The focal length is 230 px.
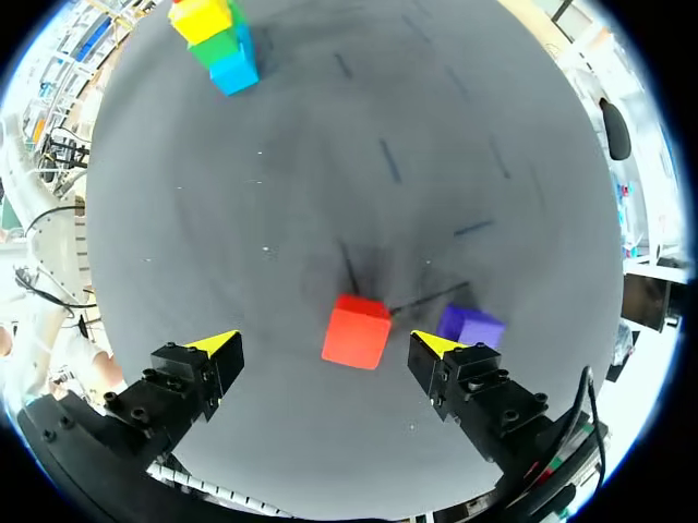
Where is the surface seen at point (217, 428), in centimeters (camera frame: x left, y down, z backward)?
(12.0, 18.3, -16.5)

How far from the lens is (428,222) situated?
0.438ft

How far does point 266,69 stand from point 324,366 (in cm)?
23.7

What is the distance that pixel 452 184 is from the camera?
0.427 feet

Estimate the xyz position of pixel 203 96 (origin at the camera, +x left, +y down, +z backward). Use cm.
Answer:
(11.7, -14.2, -14.7)

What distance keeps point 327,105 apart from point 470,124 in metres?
0.104

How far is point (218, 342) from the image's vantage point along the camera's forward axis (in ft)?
0.280

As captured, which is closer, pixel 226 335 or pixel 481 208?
pixel 226 335

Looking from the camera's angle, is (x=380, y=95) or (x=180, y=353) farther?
(x=380, y=95)

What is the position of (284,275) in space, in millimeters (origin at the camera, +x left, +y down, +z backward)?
(32, 14, -146)

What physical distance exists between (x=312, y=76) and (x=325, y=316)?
0.175 metres

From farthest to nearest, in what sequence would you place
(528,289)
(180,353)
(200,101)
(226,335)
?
(200,101) > (528,289) > (226,335) > (180,353)

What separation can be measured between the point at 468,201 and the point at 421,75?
0.339 ft

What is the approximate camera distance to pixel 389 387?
0.142 m

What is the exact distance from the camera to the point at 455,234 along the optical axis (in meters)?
0.132

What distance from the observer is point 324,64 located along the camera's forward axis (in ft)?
0.442

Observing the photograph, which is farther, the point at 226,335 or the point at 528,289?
the point at 528,289

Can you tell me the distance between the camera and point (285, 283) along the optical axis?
14.6 cm

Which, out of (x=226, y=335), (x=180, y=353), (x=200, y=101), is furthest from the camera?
(x=200, y=101)

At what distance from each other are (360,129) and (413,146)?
37 millimetres

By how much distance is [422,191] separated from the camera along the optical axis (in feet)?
0.436

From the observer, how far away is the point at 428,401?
0.139 metres

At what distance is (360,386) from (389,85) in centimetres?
21.8
